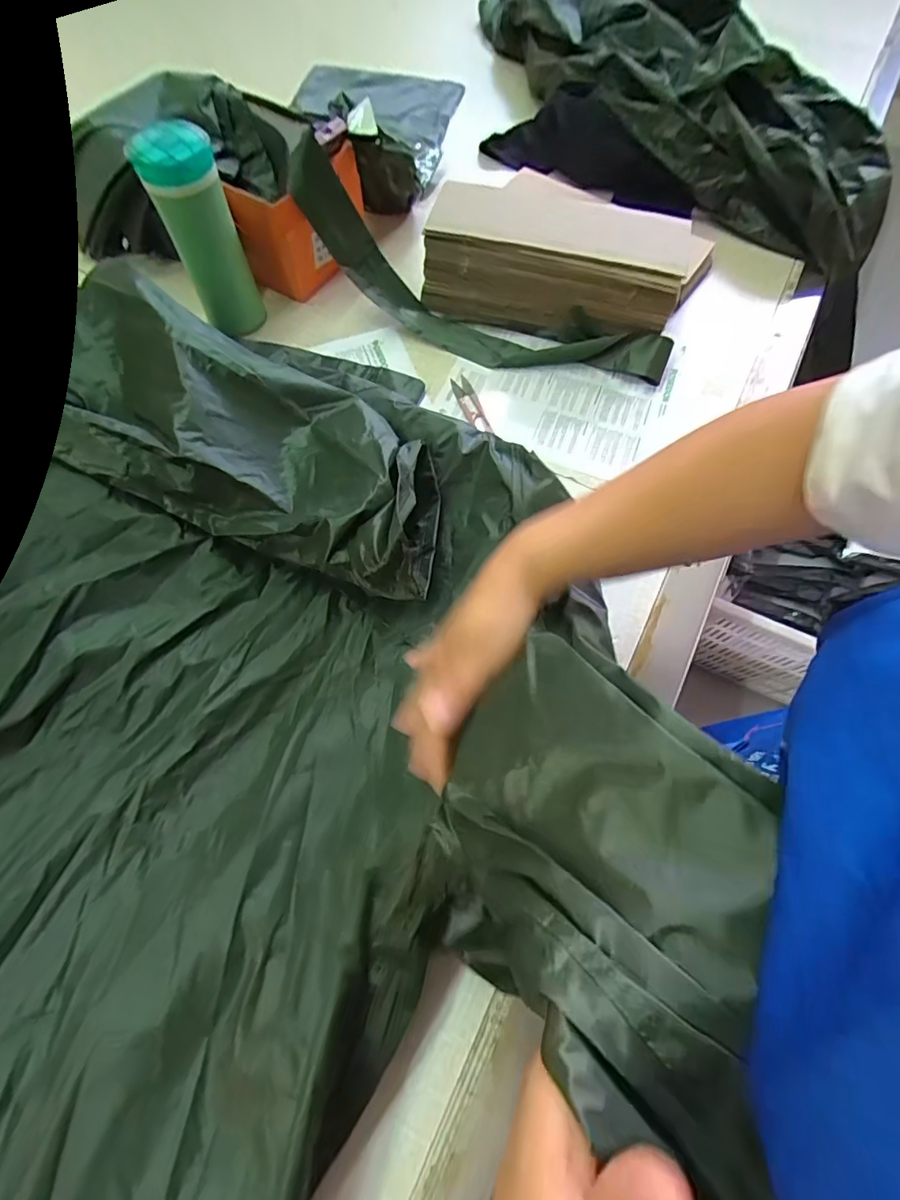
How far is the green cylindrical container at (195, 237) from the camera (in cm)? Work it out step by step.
Opposite edges: (153, 123), (256, 332)
Physical span ≈ 24.7 cm
Span in the image = sqrt((256 - 153)^2 + (332 - 123)^2) = 233 px
Focal length ≈ 510 px
Distance = focal length * physical span / span in the image = 510 * 24.7 / 233 = 54.1 cm
